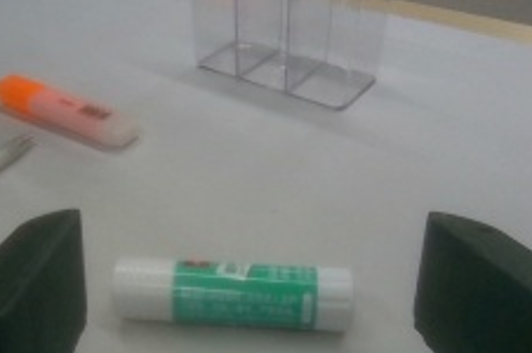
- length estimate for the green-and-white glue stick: 9 cm.
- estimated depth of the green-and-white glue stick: 20 cm.
